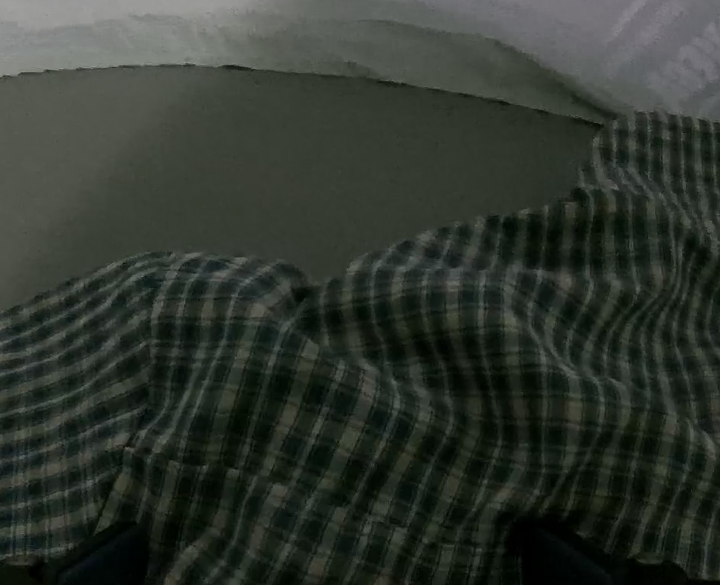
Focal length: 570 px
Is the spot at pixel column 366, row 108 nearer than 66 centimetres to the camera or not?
Yes.
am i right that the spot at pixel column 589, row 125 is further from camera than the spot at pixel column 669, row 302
Yes.
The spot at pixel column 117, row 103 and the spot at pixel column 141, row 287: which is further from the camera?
The spot at pixel column 117, row 103.
